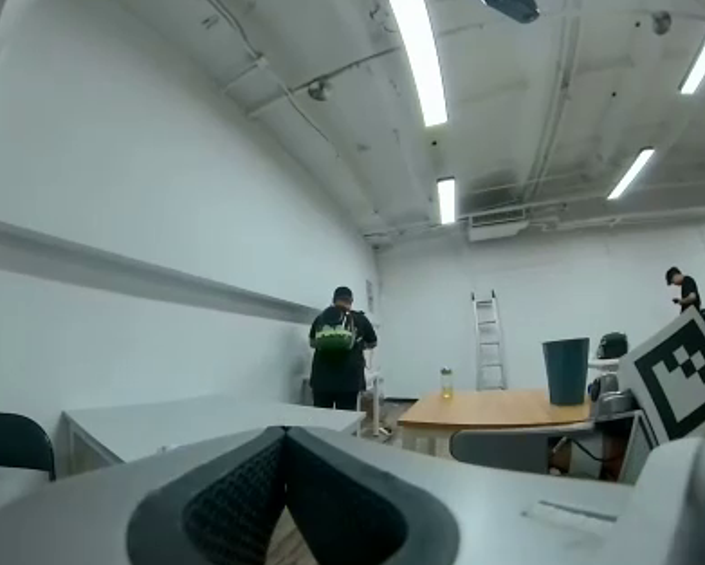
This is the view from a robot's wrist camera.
Query: What distance separates pixel (283, 383) from the camera?
Result: Roughly 2.16 meters from the viewpoint.
Query: What distance separates pixel (321, 177) from the camera?
Result: Roughly 2.99 meters from the viewpoint.
Query: What distance separates pixel (489, 300) from the camera?
Result: Roughly 4.12 meters from the viewpoint.
Query: What distance separates pixel (47, 203) from the camera?
Result: Roughly 0.59 meters from the viewpoint.
Query: What distance separates pixel (480, 284) from the camera?
Result: Roughly 4.27 meters from the viewpoint.
Query: What distance separates pixel (96, 264) from the camera?
Result: Roughly 0.87 meters from the viewpoint.
Query: Report the depth value at pixel (365, 175).
Result: It's 3.27 meters away.
Query: How long would a straight line from pixel (47, 203) to pixel (321, 177) be?
Result: About 2.67 meters.
